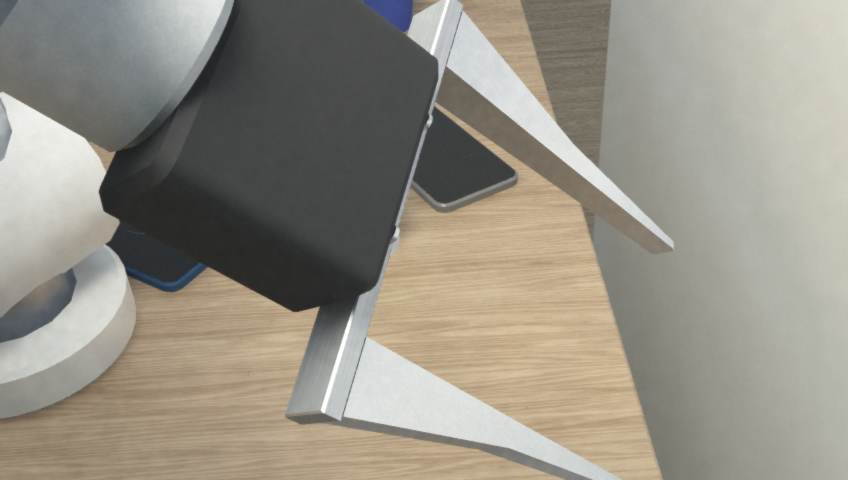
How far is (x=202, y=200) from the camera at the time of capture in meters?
0.21

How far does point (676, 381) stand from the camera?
38.26 inches

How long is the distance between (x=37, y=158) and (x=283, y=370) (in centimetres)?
18.6

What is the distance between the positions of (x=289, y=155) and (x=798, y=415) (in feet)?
1.77

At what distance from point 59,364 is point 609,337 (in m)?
0.33

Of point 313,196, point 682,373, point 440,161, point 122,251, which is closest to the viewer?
point 313,196

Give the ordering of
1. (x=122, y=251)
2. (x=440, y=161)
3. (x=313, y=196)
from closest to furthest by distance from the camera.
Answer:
1. (x=313, y=196)
2. (x=122, y=251)
3. (x=440, y=161)

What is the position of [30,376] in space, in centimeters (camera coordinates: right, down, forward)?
(-22.3, 7.7, 55.8)

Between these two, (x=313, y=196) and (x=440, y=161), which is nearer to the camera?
(x=313, y=196)

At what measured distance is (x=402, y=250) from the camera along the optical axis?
0.68 meters

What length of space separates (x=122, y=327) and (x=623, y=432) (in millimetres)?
307

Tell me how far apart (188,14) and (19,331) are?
1.399ft

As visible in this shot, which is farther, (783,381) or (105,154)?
(105,154)

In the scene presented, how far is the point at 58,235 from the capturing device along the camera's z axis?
1.816 ft

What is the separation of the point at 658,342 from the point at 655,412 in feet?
0.29

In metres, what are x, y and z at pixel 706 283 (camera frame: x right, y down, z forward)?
(0.244, 0.038, 0.849)

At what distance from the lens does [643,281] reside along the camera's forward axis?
3.556 feet

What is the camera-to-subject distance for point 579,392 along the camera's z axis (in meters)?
0.57

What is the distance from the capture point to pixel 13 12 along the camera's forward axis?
0.621ft

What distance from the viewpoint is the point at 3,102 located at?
22.19 inches

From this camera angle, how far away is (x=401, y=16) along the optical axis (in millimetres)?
924

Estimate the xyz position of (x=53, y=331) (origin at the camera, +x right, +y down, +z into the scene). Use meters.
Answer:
(-0.218, 0.054, 0.579)

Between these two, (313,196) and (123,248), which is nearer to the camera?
(313,196)
